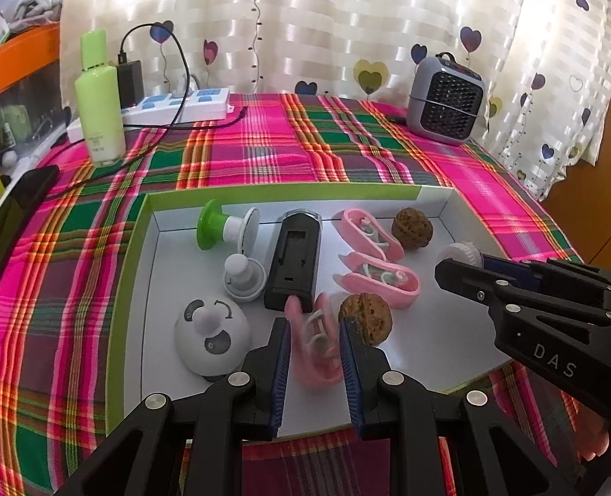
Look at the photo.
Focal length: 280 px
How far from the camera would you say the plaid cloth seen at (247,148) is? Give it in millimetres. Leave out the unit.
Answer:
271
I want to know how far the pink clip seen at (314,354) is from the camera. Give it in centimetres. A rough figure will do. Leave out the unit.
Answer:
12
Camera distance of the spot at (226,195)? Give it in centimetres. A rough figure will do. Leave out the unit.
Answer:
17
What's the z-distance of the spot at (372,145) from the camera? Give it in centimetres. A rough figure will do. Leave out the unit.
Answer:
32
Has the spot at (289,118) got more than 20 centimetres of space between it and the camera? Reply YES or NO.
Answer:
YES
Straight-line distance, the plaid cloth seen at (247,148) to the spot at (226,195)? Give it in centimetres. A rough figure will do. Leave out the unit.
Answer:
12
